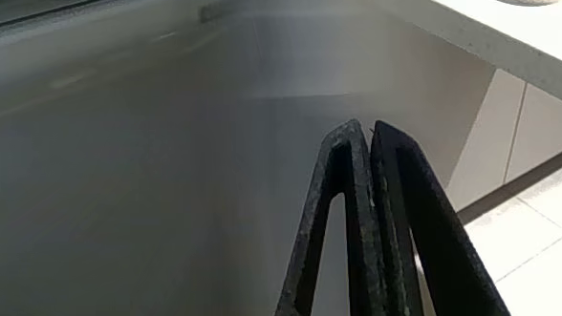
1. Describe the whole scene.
Two black gripper fingers reach up from the bottom of the view in front of a large, smooth grey surface. A pale slab edge crosses the upper right corner. Below it, a light tiled floor is brightly lit, with a dark bar running across it.
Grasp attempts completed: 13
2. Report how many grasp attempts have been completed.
13 grasp attempts have been completed.
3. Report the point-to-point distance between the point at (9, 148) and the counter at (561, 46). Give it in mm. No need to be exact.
550mm
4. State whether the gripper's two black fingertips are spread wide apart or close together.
Close together
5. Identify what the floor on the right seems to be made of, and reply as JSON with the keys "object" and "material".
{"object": "floor", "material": "tile"}
